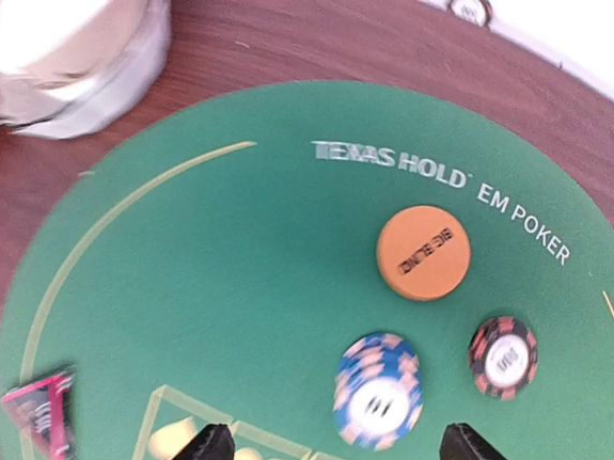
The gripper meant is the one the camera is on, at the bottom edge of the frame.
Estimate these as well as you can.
Say how far the tool tip is from the orange BIG BLIND button. [m] A rough figure will do. Answer: ~0.12m.
